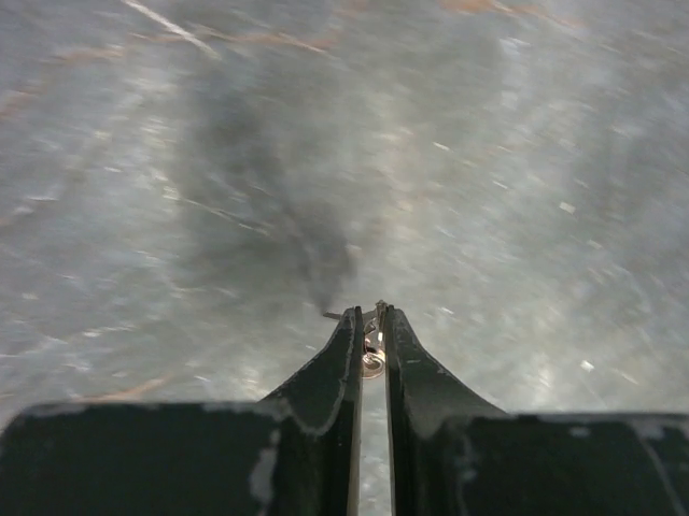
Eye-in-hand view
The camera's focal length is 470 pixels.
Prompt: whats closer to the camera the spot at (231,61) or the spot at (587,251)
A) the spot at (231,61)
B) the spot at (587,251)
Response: A

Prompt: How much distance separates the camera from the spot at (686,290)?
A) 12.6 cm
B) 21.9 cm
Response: B

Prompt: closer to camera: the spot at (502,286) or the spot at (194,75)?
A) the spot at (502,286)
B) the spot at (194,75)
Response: B

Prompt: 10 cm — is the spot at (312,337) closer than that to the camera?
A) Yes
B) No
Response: B

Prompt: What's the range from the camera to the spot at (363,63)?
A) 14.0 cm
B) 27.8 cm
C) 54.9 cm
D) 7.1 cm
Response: A

